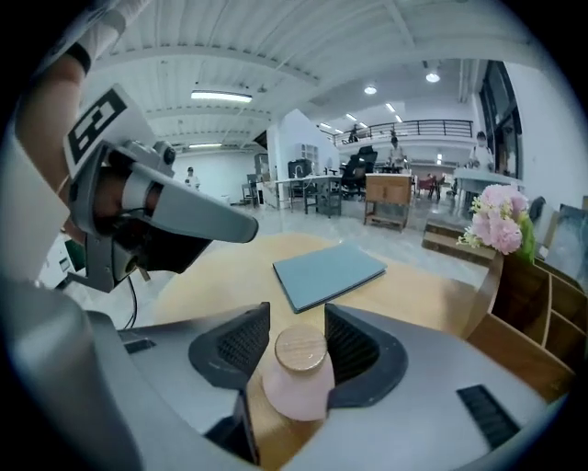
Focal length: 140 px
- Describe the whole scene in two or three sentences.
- In the foreground, a gripper with black fingers holds a small pink object with a round top above a light wooden table, and a second gripper is at the left. A flat blue-grey item lies on the table, with a wooden organizer and pink flowers on the right. Behind it is a large white room with desks, chairs, a few people and a railed upper level.
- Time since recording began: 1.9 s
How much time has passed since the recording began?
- 1.9 seconds
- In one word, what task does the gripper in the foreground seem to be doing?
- Grasping
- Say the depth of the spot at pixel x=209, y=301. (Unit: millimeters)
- ~232 mm
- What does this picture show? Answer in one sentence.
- A gripper holds a pink container with a round wooden-looking lid over a wooden table in a large, bright indoor space.
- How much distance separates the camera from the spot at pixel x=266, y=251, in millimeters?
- ~419 mm
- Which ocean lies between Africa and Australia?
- The Indian Ocean lies between Africa and Australia.
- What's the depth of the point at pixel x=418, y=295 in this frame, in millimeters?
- ~190 mm
